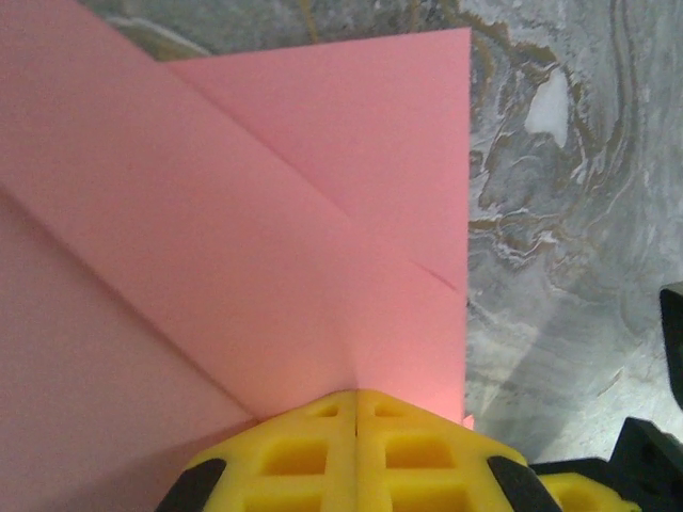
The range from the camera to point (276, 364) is 78 mm.
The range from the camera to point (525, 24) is 95 mm.
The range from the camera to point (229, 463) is 63 mm.
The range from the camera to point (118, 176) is 55 mm.
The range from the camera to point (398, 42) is 76 mm.
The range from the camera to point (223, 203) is 64 mm.
